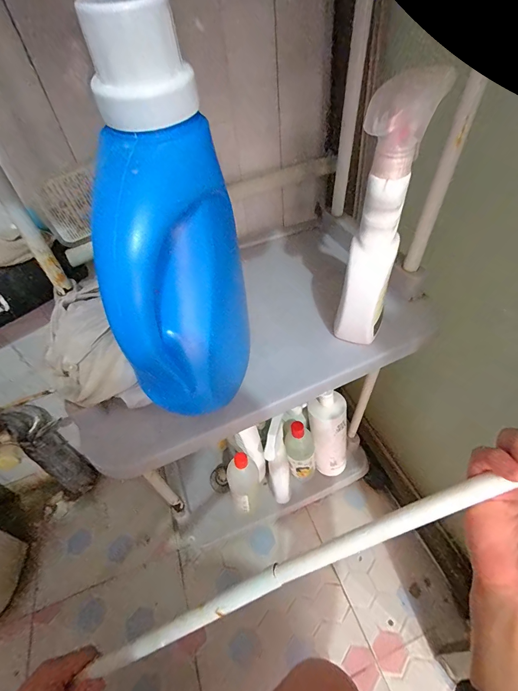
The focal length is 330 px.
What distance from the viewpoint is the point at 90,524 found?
2.528 ft

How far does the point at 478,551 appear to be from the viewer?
0.231 meters

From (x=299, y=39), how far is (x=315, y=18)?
2.9 centimetres

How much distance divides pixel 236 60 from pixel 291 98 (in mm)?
94

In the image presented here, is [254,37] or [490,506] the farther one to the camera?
[254,37]

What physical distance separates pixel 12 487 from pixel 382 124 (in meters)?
0.995

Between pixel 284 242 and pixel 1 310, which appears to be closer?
pixel 1 310

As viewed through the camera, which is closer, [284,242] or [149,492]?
[284,242]

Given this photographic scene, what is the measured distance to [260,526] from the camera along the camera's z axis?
71.3cm

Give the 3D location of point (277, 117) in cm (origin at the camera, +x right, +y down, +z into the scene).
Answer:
(2.7, -34.3, 49.6)

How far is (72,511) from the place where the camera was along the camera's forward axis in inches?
31.14

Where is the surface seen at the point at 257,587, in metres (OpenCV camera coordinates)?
(-0.001, 0.232, 0.316)

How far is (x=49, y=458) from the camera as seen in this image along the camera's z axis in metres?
0.704

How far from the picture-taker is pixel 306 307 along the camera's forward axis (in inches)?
17.76

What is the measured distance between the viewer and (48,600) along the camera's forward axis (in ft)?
2.210

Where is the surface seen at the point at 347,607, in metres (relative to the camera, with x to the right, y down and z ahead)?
(0.168, 0.494, 0.622)

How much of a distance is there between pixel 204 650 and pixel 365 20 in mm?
976

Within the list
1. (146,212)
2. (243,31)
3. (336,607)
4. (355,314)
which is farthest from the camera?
(336,607)

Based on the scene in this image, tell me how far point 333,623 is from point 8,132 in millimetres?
906

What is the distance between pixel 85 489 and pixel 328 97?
37.82 inches

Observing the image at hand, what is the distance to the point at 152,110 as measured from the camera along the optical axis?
7.14 inches

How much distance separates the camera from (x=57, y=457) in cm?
71.9

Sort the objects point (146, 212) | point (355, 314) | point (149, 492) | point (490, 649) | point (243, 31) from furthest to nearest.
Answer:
point (149, 492) → point (243, 31) → point (355, 314) → point (490, 649) → point (146, 212)
